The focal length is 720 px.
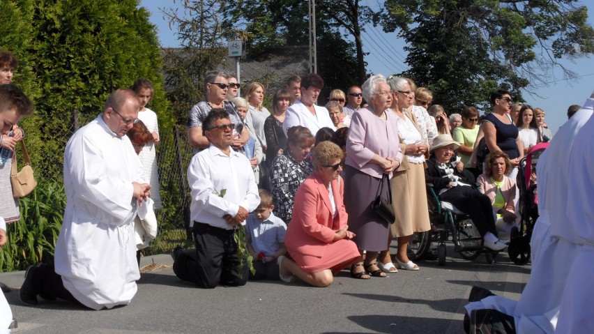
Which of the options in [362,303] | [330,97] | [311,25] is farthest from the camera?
[311,25]

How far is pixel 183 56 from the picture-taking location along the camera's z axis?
17.2m

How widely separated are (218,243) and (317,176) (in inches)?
50.3

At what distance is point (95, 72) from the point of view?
9281 millimetres

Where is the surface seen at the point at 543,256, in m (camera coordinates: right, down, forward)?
(1.58, 0.57, 4.62)

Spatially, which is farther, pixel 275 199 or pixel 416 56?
pixel 416 56

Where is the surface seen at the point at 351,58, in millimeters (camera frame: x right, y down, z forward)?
(3687, -7280, 48750)

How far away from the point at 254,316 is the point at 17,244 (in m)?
3.33

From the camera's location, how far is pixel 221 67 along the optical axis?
25797mm

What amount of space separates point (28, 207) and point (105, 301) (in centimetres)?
239

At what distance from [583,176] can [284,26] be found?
44.9m

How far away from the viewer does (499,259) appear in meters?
9.73

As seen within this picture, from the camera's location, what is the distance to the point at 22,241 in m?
8.00

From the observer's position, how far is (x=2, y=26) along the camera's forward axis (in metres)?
7.82

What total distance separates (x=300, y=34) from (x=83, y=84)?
39126mm

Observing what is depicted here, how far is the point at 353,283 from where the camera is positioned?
770 centimetres

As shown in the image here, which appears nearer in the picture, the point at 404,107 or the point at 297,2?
the point at 404,107

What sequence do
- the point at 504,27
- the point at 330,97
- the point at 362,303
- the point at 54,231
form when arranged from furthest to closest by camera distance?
the point at 504,27
the point at 330,97
the point at 54,231
the point at 362,303

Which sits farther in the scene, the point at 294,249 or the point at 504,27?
the point at 504,27

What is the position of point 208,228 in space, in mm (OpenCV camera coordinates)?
(-908, 627, 7391)

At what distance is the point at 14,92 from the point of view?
18.3ft

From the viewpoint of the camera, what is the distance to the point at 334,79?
4875 cm

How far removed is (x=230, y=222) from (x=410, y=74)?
31030 millimetres
